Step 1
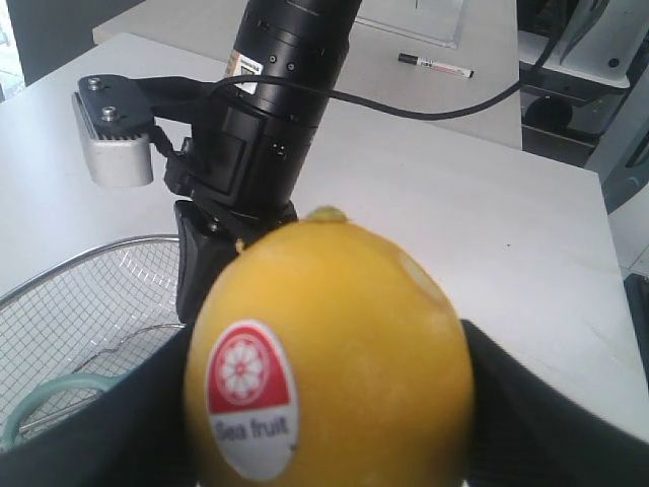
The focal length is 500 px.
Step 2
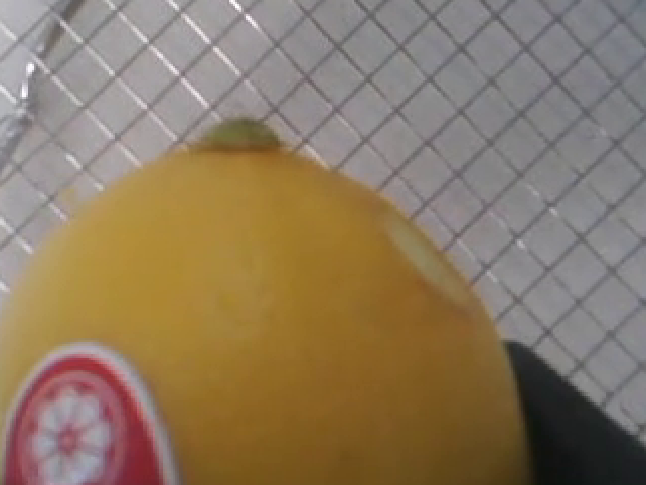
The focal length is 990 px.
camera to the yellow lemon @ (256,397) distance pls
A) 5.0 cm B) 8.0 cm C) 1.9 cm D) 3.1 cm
B
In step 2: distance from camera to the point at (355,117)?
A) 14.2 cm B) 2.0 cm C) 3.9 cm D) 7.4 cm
A
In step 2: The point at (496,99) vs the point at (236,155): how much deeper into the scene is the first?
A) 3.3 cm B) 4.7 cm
B
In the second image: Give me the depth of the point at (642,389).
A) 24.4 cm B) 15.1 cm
B
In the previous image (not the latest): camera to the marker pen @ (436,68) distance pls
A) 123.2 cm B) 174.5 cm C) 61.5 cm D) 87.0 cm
D
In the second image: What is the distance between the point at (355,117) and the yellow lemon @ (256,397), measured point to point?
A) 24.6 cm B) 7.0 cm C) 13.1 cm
B
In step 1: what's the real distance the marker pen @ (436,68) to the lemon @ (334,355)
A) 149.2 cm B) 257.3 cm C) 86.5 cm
C
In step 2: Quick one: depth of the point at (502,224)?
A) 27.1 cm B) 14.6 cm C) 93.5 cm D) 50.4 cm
B
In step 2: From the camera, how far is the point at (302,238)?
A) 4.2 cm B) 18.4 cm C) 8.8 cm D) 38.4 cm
C
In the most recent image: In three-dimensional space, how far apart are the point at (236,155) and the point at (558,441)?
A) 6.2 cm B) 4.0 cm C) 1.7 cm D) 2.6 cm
B
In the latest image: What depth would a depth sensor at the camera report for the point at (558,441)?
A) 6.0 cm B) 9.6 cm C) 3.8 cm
B
